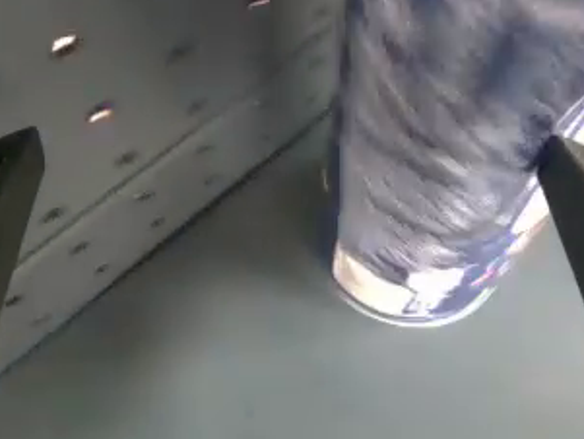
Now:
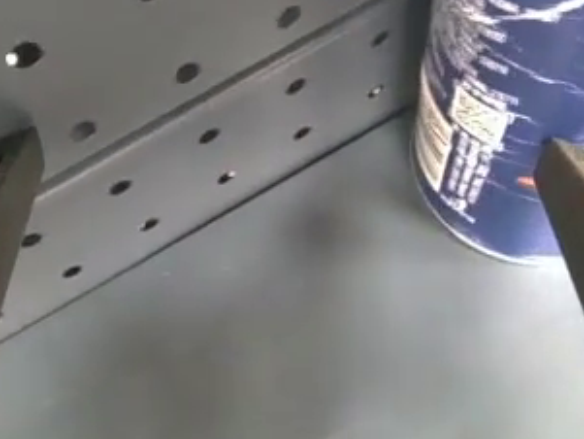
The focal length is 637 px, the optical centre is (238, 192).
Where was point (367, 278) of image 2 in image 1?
[264, 306]
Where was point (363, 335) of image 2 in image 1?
[267, 351]
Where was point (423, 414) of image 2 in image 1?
[319, 405]
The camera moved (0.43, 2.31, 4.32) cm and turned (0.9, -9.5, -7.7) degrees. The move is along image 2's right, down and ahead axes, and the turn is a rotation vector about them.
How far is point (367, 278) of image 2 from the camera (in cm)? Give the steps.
Same point in image 1: (264, 306)
Lens distortion: small
Corrected for the turn = (264, 306) rotated by (-0.9, 9.5, 7.7) degrees = (355, 328)
Shift in y = 328 − 278 = 50 px
Pixels from centre = 328 − 192 = 136 px
Depth = (focal length × move down − pixels from centre × move ahead) ÷ shift = (637 × 2.31 − 136 × 4.32) ÷ 50 = (1471.47 − 587.52) ÷ 50 = 883.95 ÷ 50 = 17.7 cm
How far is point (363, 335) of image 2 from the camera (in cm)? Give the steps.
Same point in image 1: (267, 351)
Lens distortion: small
Corrected for the turn = (267, 351) rotated by (-0.9, 9.5, 7.7) degrees = (352, 374)
Shift in y = 374 − 335 = 39 px
Pixels from centre = 374 − 192 = 182 px
Depth = (focal length × move down − pixels from centre × move ahead) ÷ shift = (637 × 2.31 − 182 × 4.32) ÷ 39 = (1471.47 − 786.24) ÷ 39 = 685.23 ÷ 39 = 17.6 cm
